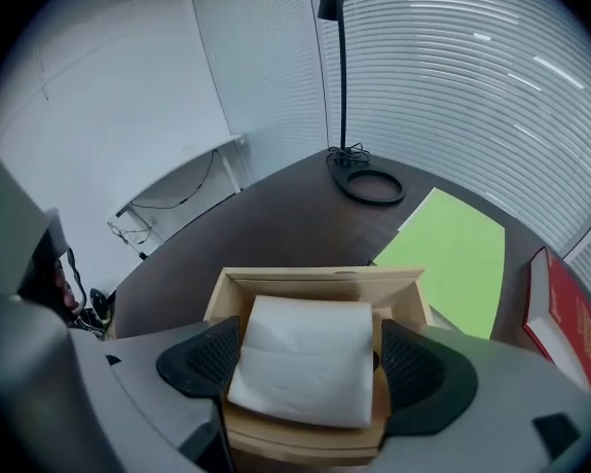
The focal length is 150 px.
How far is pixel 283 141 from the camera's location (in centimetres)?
86.3

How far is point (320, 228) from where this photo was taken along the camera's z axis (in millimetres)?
247

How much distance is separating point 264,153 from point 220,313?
1.20 meters

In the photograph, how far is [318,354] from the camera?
0.09 m

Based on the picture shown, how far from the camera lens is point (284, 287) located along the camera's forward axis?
0.13 metres

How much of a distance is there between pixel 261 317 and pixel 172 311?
0.588 feet

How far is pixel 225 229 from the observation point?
0.959 feet

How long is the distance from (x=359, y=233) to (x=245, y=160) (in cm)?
148.1

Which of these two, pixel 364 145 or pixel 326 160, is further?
pixel 364 145

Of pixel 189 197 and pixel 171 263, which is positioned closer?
pixel 171 263

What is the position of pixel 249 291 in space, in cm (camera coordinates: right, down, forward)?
(-4.3, 5.0, 13.5)

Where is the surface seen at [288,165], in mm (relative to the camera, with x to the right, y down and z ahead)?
(-51, -468, 971)

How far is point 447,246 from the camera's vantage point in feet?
0.48

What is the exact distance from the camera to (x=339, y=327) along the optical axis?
0.10 m

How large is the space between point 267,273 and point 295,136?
2.866 ft

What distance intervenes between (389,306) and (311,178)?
1.087ft

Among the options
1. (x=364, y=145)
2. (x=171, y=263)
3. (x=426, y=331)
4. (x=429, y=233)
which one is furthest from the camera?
(x=364, y=145)

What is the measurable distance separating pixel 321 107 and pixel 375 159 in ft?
1.24

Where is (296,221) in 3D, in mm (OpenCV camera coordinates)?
(2, -26, 269)

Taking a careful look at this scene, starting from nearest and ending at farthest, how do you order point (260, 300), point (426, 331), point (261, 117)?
point (426, 331)
point (260, 300)
point (261, 117)

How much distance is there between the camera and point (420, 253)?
0.15 meters

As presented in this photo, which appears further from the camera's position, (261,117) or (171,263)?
(261,117)

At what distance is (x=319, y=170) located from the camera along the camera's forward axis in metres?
0.40
